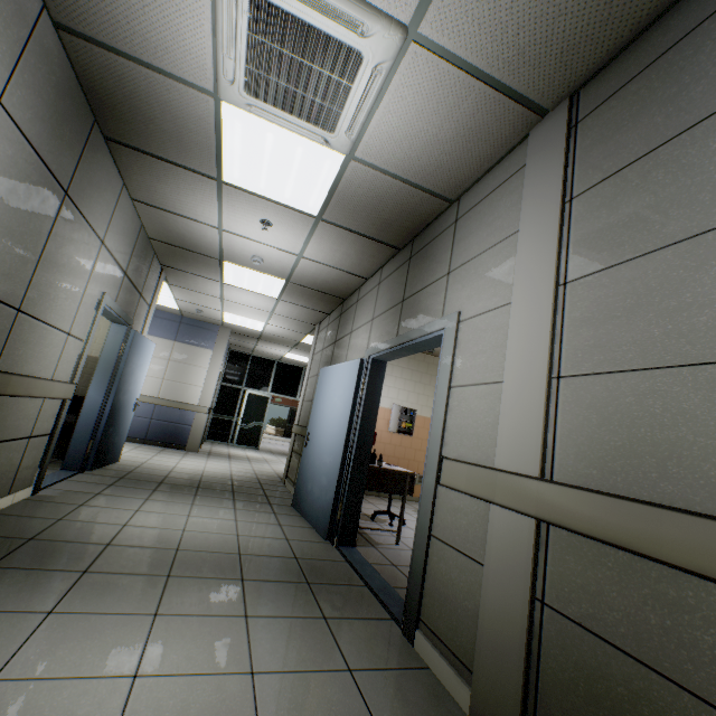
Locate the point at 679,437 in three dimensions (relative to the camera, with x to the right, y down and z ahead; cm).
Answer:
(108, 27, 120)

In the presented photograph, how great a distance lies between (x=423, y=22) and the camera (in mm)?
1853

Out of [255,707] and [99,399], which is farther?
[99,399]

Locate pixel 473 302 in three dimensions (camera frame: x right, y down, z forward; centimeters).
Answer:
(81, -39, 252)

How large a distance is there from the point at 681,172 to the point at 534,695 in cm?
216

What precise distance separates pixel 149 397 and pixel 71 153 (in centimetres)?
708

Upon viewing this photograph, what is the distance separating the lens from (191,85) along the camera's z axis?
2.49 metres

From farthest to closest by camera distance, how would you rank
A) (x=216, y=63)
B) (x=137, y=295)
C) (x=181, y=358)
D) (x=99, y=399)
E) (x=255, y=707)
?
1. (x=181, y=358)
2. (x=137, y=295)
3. (x=99, y=399)
4. (x=216, y=63)
5. (x=255, y=707)

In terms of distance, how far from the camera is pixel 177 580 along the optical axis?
244 centimetres

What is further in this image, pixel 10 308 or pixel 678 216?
pixel 10 308

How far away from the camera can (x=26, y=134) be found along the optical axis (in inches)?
89.4

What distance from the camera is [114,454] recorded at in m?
5.59

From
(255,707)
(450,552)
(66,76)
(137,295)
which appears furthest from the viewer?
(137,295)

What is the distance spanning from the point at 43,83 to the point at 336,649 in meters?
3.90

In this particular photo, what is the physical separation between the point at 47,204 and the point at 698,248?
386 centimetres

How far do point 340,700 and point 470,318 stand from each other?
87.2 inches

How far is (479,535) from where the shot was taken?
1932 mm

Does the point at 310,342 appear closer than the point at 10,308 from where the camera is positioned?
No

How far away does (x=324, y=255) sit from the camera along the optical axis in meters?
4.55

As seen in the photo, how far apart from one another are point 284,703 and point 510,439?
1.58 m

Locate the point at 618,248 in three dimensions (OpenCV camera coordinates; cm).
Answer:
(115, -48, 158)

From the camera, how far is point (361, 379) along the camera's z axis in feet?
13.7

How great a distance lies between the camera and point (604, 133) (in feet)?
5.93
